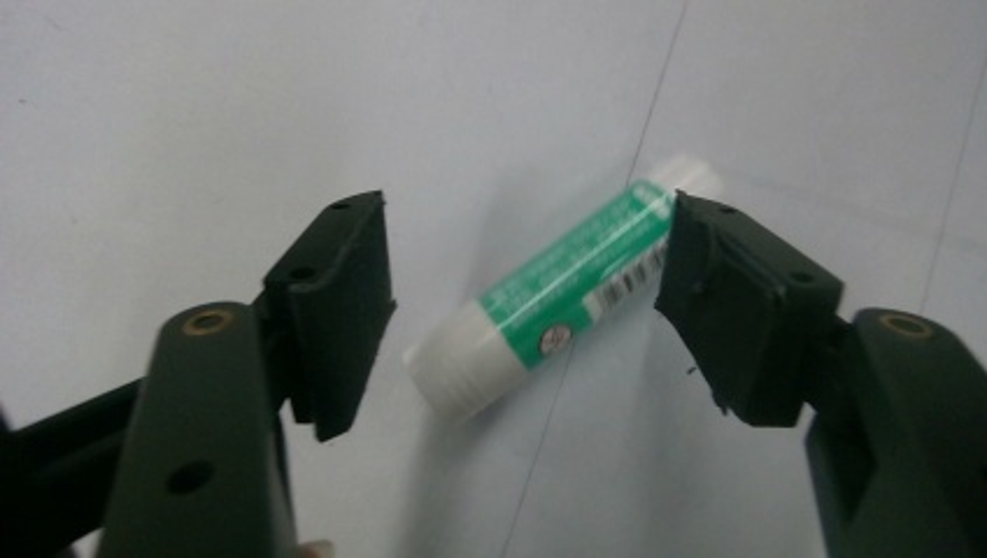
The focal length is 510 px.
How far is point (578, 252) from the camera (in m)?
0.133
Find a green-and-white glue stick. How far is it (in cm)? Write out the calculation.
Pixel: (545, 303)
Edge pixels: (425, 393), (718, 179)
Apparent span = √((718 - 425)² + (393 - 179)²) = 363 px
Actual span ≈ 9.7 cm
Distance = focal length × actual span / apparent span = 510 × 9.7 / 363 = 13.6 cm
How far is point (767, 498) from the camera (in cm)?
14.2
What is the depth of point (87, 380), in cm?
15.9
